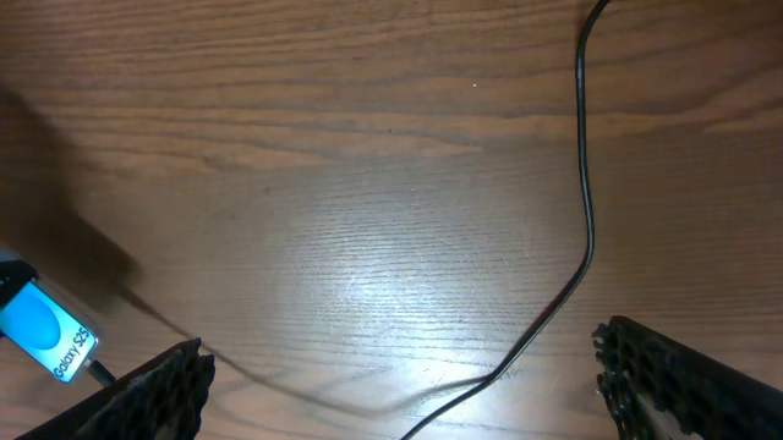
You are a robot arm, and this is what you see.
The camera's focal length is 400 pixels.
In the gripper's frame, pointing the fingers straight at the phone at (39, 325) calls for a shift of 271mm to the left and 131mm down.
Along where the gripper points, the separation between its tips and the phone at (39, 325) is 169mm.
